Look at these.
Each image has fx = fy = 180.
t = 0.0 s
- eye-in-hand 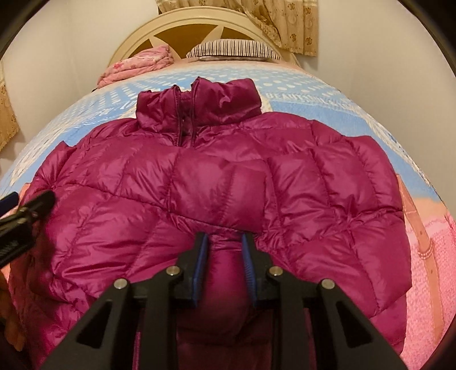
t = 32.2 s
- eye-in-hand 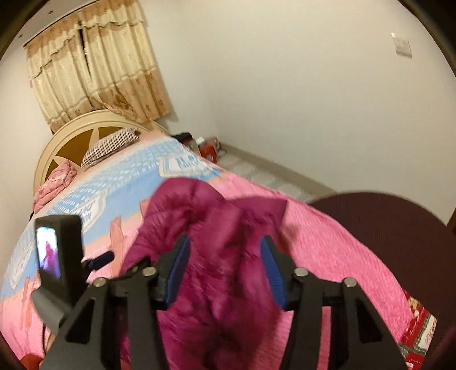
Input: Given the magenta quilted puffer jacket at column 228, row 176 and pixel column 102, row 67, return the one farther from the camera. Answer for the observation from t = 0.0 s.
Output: pixel column 102, row 67
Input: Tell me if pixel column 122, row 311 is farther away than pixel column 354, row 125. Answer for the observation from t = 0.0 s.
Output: no
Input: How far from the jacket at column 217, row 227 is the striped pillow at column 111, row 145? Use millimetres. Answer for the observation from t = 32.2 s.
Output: 1619
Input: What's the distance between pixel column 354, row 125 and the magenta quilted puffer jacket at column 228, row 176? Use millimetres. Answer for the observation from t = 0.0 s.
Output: 339
